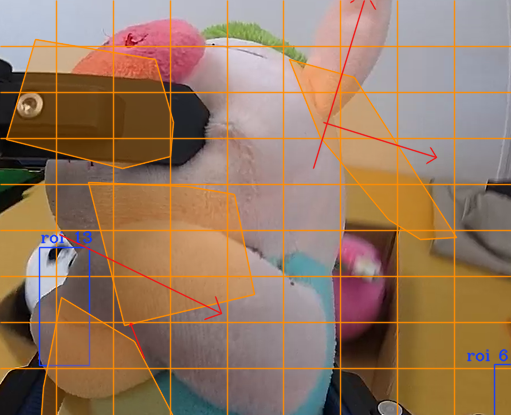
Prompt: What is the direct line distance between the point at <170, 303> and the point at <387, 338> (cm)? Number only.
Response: 33.8

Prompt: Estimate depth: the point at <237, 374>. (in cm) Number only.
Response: 6.9

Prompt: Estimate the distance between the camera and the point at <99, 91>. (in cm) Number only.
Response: 5.7

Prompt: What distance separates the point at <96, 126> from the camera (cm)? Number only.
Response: 5.8

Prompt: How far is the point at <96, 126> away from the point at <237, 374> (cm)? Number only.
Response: 5.7

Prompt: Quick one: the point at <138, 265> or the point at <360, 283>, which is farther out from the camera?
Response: point at <360, 283>

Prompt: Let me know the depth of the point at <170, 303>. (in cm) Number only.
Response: 6.8

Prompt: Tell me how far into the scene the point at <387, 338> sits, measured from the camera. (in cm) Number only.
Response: 34.1

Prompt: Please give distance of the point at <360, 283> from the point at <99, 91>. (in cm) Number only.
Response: 33.7

